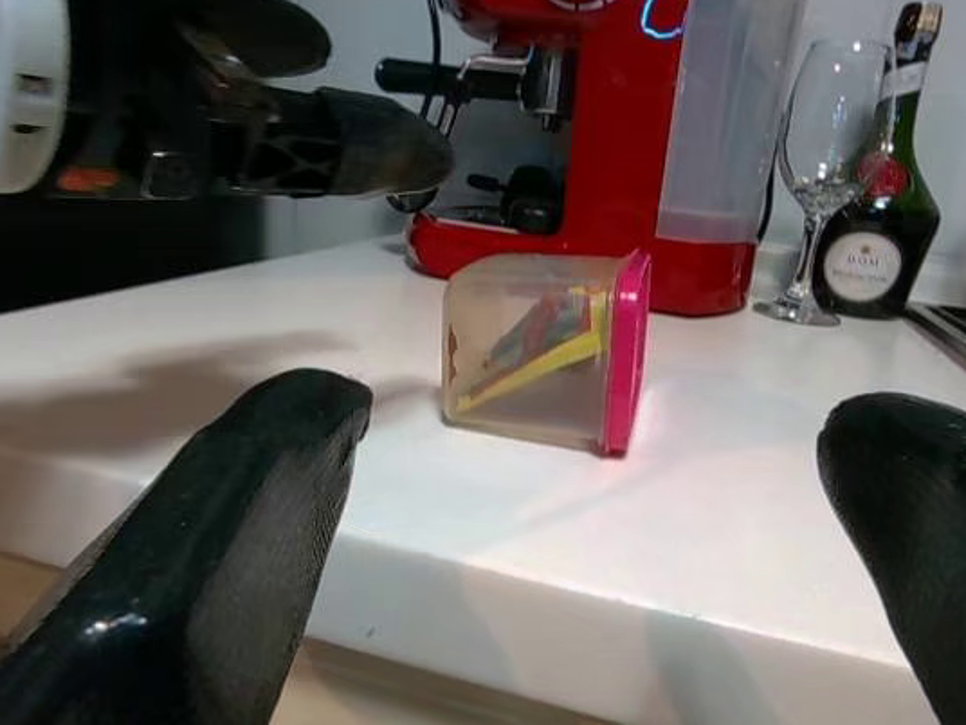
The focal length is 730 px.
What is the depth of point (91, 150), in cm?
15.8
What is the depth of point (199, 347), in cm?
33.3
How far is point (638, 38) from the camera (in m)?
0.482
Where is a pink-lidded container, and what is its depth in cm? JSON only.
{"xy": [539, 350], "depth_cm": 25.7}
